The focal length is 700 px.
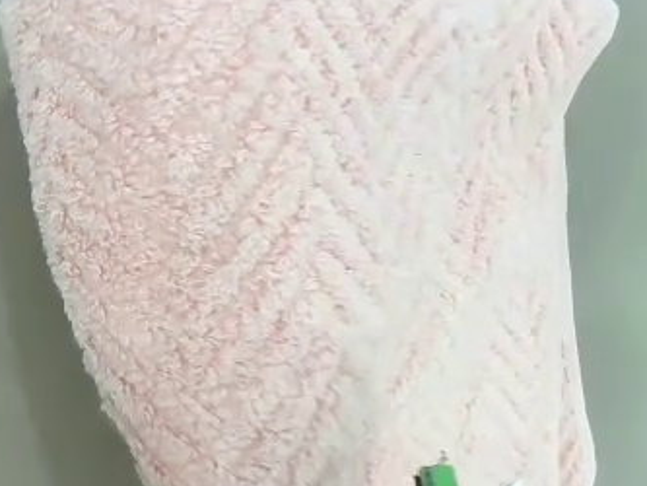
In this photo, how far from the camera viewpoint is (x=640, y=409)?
1.345ft

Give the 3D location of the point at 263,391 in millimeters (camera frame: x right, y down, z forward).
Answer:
(-14, 33, 156)

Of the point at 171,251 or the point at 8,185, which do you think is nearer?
the point at 171,251

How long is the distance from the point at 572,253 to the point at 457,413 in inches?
6.17

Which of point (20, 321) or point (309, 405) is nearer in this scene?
point (309, 405)

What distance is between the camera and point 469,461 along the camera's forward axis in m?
0.230

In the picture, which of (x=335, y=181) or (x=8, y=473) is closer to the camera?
(x=335, y=181)

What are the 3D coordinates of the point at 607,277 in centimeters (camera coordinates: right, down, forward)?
(15.6, 1.6, 36.6)

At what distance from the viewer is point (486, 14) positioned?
0.194m

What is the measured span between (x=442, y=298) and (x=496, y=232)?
32 mm

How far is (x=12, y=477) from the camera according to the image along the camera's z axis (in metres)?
0.190

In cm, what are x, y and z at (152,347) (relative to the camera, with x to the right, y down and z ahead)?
(-3.8, 2.3, 15.1)

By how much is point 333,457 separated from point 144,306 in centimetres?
5.9

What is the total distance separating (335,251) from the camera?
166 millimetres

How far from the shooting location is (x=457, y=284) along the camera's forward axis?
0.699 feet

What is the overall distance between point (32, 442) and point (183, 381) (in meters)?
0.075

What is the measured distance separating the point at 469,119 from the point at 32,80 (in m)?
0.120

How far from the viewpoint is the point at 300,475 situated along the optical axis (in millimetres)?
161

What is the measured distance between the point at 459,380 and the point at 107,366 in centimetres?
11.7

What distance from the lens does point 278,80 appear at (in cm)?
15.6

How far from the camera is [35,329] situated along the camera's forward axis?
0.192 meters
